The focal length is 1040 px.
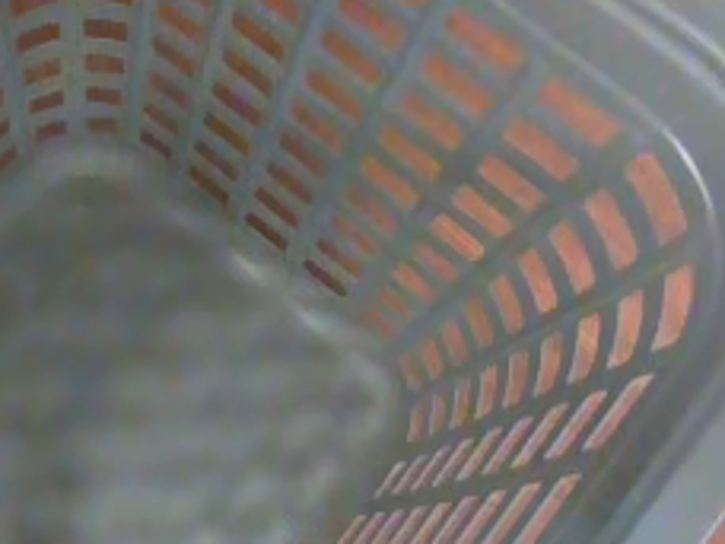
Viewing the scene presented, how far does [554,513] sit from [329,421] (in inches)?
9.56

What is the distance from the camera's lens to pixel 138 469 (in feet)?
1.514

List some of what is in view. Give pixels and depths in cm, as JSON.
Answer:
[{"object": "grey basket", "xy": [713, 154], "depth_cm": 28.7}]

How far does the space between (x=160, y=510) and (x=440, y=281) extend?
0.163m

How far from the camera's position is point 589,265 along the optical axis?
0.372m

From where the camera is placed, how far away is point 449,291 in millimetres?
427

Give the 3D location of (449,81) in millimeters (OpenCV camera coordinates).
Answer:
(26, -60, 348)

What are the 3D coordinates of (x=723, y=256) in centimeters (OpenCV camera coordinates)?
(9.0, -0.3, 28.3)

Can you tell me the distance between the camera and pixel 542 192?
35.1 cm

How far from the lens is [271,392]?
19.24 inches

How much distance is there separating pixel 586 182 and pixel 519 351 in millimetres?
84

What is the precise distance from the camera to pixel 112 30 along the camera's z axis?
431 mm

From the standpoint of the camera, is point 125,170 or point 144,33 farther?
point 125,170

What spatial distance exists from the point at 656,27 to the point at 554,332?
116 mm

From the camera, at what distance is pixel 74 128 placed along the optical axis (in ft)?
1.590

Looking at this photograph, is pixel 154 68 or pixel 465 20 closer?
pixel 465 20

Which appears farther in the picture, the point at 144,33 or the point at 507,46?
the point at 144,33

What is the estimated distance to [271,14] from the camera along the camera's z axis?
36.2 cm
